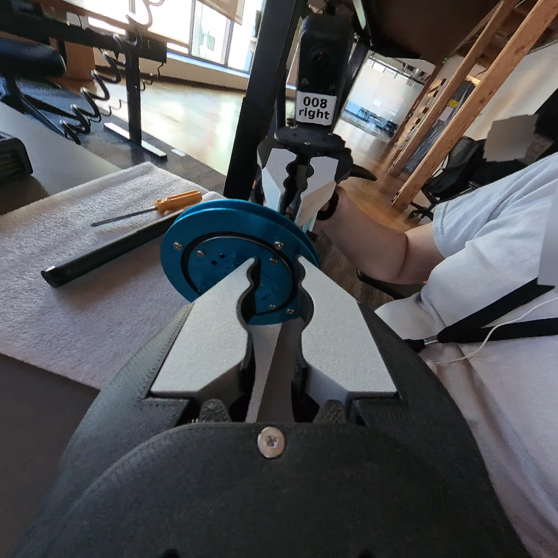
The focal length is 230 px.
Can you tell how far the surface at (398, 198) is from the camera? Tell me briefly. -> Looks like 3203 mm.
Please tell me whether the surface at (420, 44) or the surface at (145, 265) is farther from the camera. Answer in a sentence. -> The surface at (420, 44) is farther.
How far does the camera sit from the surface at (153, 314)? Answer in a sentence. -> That's 202 mm.
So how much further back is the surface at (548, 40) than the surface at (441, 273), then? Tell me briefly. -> About 3177 mm.
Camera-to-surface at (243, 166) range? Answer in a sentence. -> Its depth is about 671 mm.
